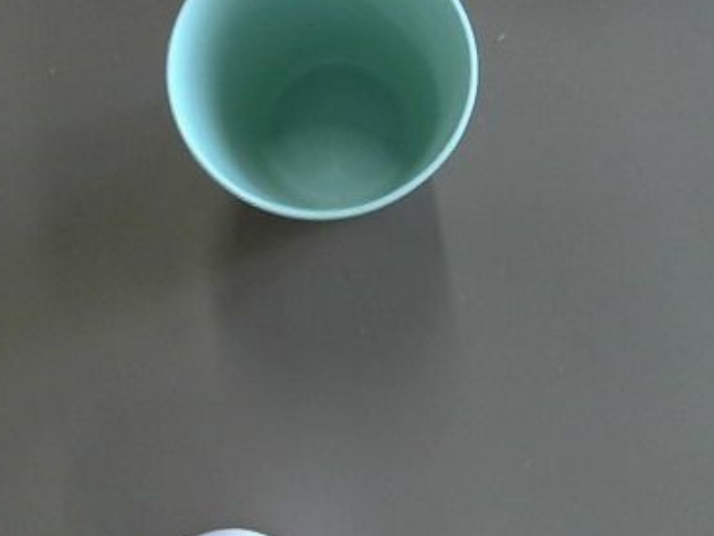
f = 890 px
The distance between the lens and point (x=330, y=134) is 30 centimeters.
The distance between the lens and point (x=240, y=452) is 30 centimeters.
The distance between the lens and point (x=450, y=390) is 29 centimeters.
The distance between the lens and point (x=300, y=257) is 30 centimeters.
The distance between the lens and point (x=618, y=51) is 30 centimeters.
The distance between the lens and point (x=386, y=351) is 30 centimeters.
